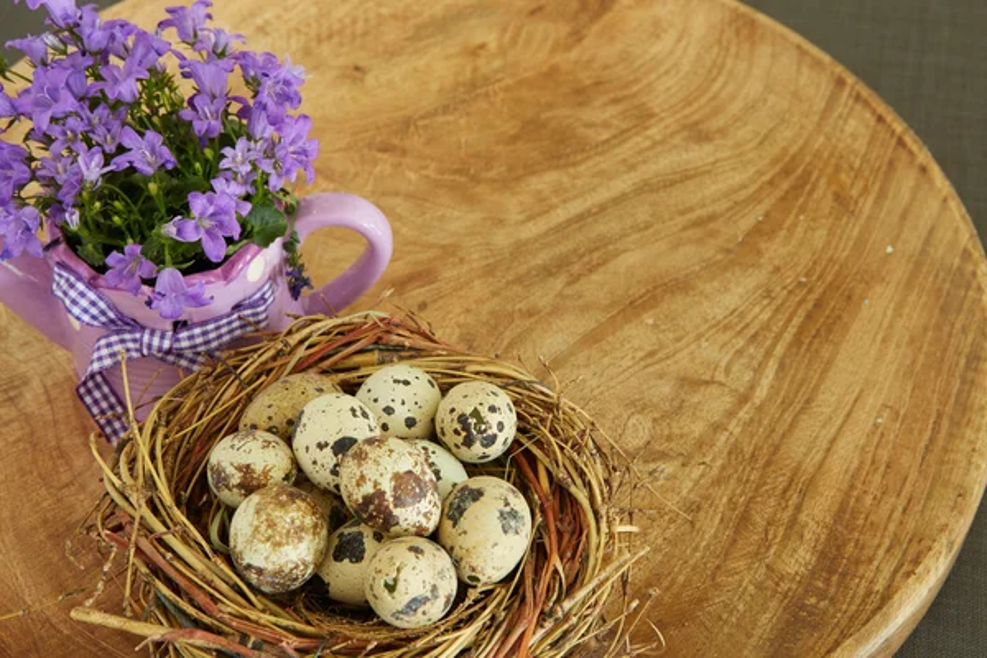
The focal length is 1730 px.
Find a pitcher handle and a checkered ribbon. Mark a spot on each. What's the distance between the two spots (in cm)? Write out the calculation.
Pitcher handle: pixel (364, 264), depth ≈ 61.9 cm
Checkered ribbon: pixel (145, 341), depth ≈ 57.6 cm
Offset across the image ≈ 7.5 cm
Depth offset = 61.9 − 57.6 = 4.3 cm
Total distance = √(offset across the image² + depth offset²) = √(7.5² + 4.3²) = 8.6 cm
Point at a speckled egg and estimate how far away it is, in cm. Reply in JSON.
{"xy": [278, 538], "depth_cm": 51.1}
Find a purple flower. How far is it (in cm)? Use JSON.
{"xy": [291, 153], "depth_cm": 54.7}
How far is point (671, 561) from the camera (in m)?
0.594
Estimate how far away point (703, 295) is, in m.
0.670
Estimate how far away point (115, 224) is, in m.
0.534
